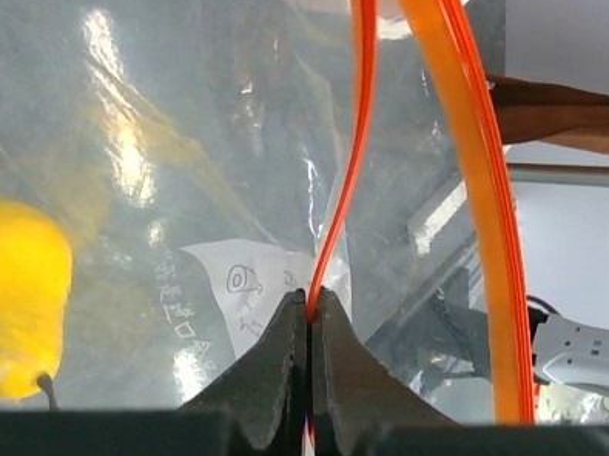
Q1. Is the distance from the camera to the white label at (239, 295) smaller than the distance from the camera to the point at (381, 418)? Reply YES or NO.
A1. NO

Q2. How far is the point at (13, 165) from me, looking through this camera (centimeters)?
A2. 30.0 cm

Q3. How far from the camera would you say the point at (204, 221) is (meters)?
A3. 0.410 m

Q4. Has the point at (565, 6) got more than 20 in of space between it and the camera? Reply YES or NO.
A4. YES

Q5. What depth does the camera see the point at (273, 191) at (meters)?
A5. 0.465 m

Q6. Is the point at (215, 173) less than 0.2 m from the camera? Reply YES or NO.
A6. NO

